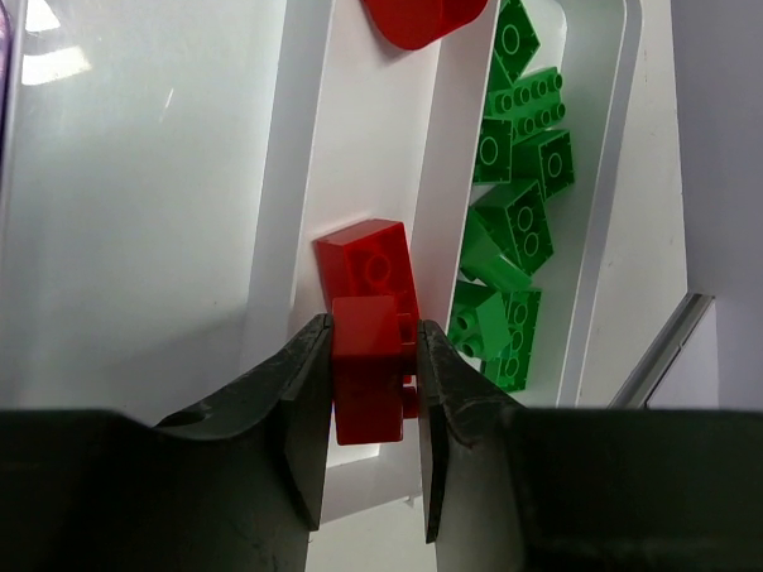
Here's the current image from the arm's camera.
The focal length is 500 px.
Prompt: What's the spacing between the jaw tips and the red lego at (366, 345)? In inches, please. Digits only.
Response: 0.6

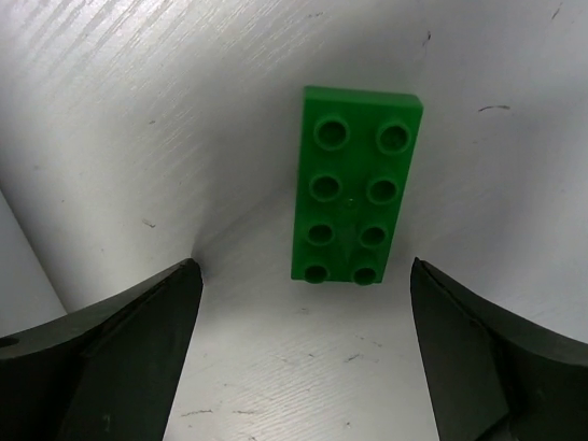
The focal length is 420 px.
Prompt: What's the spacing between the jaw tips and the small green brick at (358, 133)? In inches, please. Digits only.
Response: 2.3

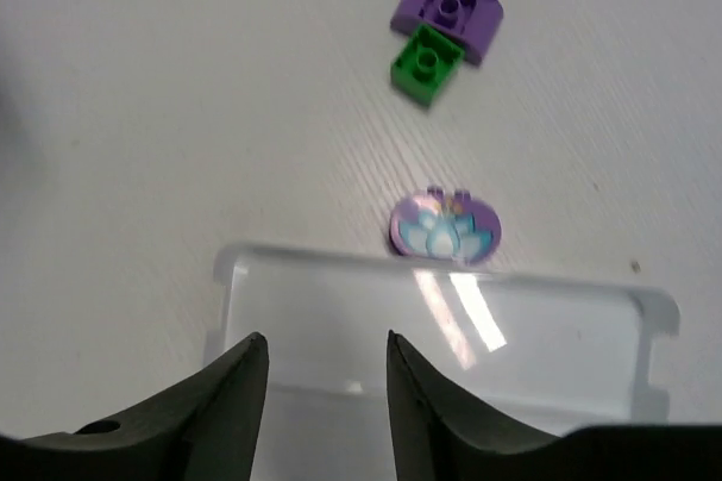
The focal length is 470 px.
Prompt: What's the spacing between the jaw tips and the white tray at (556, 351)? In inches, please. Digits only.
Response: 7.7

